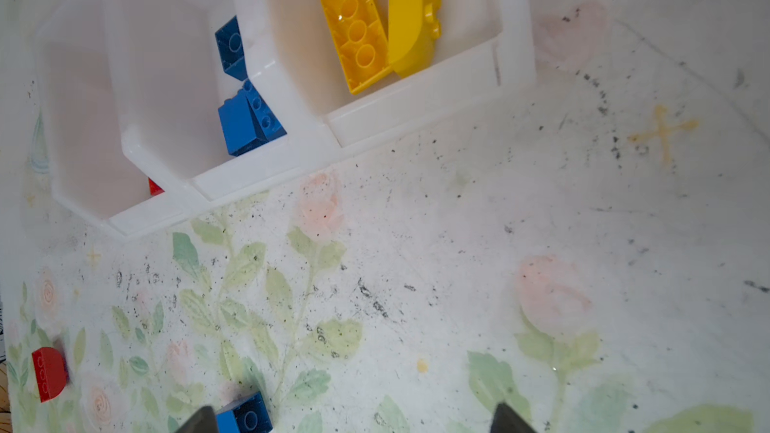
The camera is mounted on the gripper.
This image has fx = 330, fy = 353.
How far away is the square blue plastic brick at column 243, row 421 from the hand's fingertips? 209 mm.
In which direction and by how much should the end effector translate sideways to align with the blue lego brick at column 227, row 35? Left by 102 mm.
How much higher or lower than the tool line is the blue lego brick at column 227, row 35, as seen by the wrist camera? Up by 102 mm.
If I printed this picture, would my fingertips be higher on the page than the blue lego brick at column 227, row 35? No.
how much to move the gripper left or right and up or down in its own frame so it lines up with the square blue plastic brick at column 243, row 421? Left by 90 mm, down by 155 mm.
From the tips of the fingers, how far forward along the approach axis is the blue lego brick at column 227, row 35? 230 mm.
